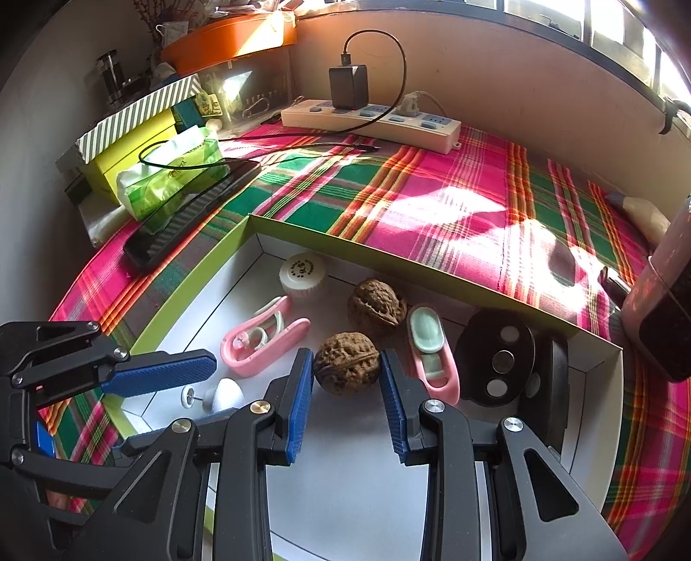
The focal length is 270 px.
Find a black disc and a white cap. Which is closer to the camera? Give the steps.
Black disc: pixel (496, 358), depth ≈ 10.2 cm
White cap: pixel (303, 274), depth ≈ 14.4 cm
Comparison: 10.2 < 14.4
Answer: black disc
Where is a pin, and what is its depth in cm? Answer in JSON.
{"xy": [222, 395], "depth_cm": 10.6}
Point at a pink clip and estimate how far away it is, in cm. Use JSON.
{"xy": [258, 340], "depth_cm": 12.9}
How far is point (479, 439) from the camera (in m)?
0.06
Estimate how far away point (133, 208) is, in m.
0.22
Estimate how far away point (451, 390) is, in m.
0.10
